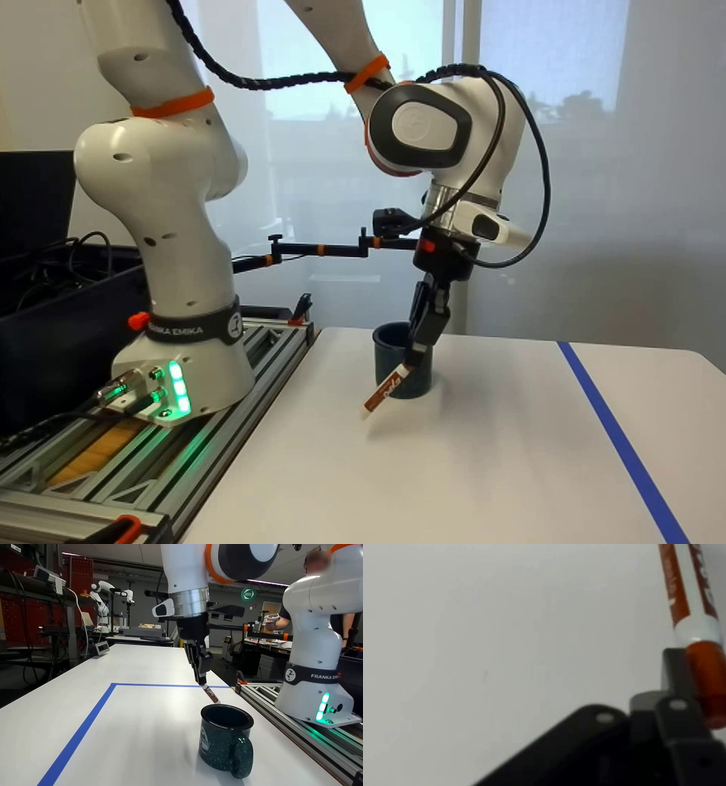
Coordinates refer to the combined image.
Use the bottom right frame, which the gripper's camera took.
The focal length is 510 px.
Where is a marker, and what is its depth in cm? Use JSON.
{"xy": [685, 564], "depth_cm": 19.8}
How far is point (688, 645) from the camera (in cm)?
17.2
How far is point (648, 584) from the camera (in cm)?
28.8
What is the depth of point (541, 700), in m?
0.298
